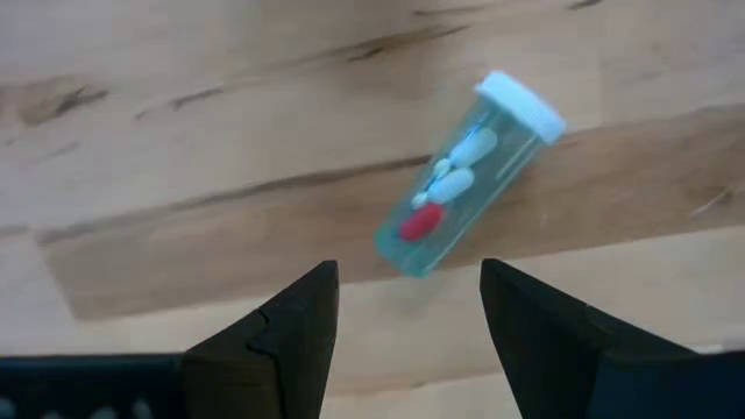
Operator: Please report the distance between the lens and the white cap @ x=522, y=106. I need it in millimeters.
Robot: about 112 mm
